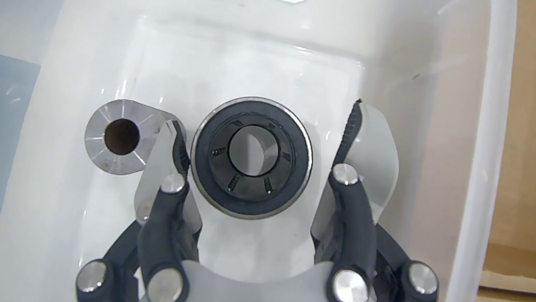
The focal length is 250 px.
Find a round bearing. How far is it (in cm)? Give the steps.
Location: (221, 178)
Edges: (252, 97), (252, 218)
Apparent size = 218 − 97 = 121 px
True size ≈ 5.0 cm
Distance from the camera = focal length × true size / apparent size = 250 × 5.0 / 121 = 10.3 cm
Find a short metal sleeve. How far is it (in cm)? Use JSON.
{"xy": [96, 154], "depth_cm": 12.0}
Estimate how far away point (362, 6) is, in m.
0.125
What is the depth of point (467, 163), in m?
0.083
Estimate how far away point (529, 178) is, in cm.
17.5
